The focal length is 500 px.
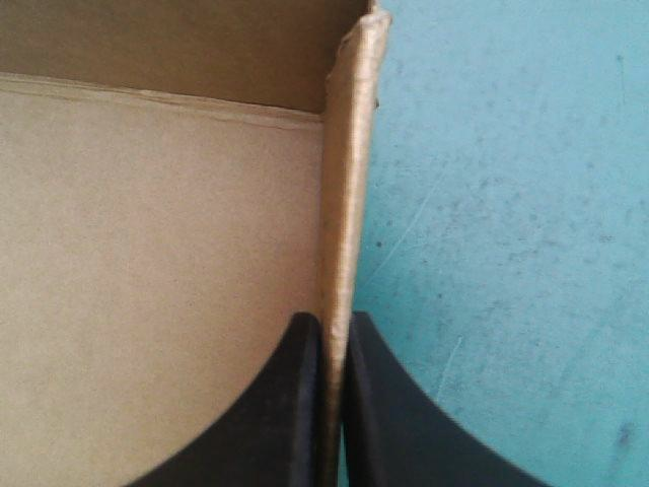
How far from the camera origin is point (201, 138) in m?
0.164

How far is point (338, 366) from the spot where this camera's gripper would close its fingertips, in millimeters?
25

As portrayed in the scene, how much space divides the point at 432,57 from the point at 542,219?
69 millimetres

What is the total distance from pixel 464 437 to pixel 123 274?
0.439 ft

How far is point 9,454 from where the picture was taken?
0.184 meters

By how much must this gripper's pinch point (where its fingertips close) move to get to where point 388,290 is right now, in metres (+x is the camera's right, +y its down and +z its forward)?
(0.022, -0.006, 0.060)

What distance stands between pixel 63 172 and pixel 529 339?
17.2 centimetres

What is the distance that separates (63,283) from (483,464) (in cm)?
15.5

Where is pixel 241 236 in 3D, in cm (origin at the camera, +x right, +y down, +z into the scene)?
(-2.7, 0.6, 16.6)

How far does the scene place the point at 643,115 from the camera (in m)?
0.175

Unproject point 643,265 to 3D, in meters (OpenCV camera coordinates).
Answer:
(0.112, 0.016, 0.178)

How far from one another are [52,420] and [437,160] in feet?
0.541

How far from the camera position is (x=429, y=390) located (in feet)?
0.603

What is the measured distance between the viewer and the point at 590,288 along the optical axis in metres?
0.179

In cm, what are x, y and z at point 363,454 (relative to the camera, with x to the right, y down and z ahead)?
(0.6, 3.4, 7.2)

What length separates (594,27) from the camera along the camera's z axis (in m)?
0.174

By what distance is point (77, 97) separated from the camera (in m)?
0.166

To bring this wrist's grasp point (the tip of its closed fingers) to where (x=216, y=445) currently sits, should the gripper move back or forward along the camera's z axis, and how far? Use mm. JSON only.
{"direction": "back", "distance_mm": 54}

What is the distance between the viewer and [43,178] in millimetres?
171

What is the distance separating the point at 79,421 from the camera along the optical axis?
178 millimetres

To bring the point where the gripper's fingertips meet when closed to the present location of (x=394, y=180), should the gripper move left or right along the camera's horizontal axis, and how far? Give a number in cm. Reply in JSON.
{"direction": "right", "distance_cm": 2.4}

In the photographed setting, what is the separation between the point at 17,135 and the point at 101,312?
0.066 meters
